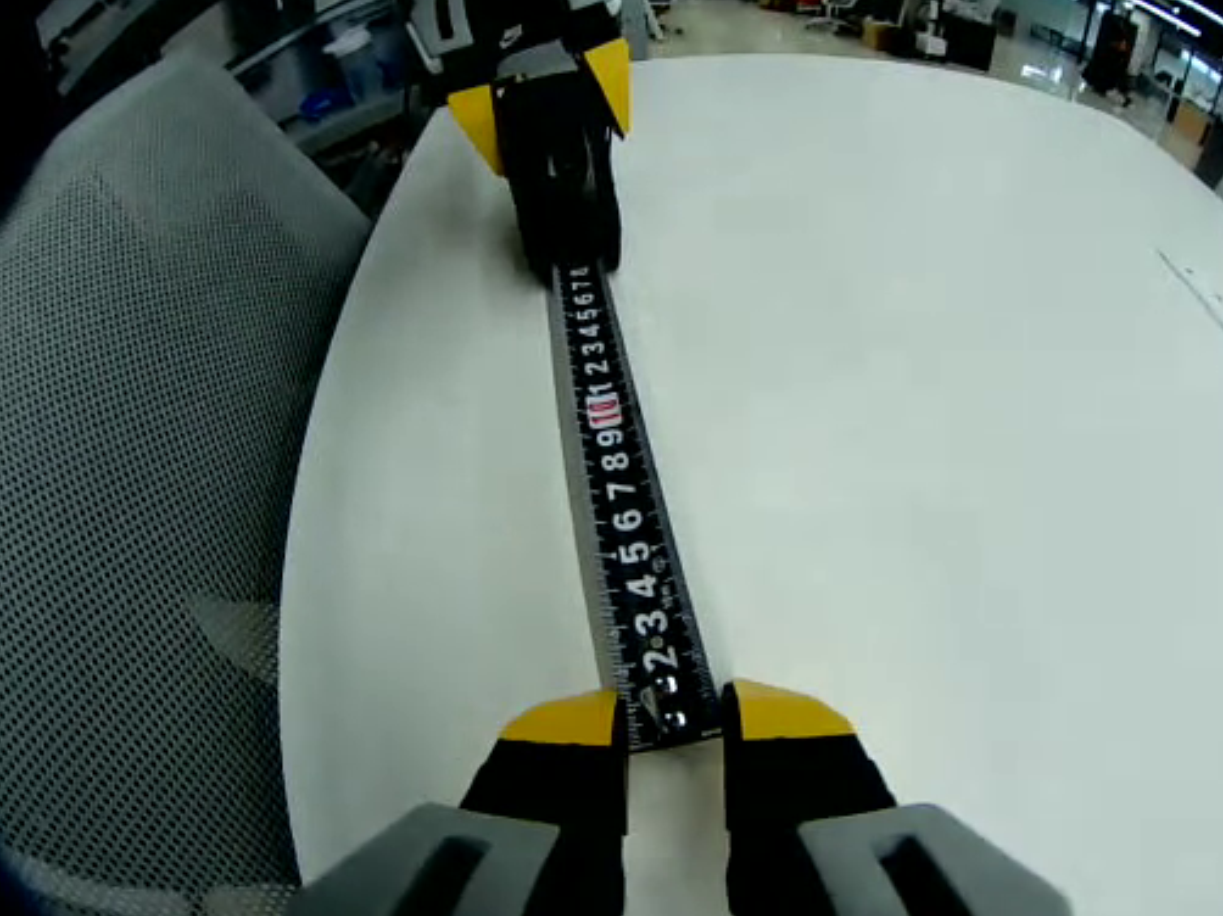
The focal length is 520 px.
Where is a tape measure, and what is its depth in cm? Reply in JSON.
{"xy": [641, 610], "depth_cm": 12.6}
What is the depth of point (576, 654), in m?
0.132
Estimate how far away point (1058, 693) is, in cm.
11.4
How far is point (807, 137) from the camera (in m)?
0.314
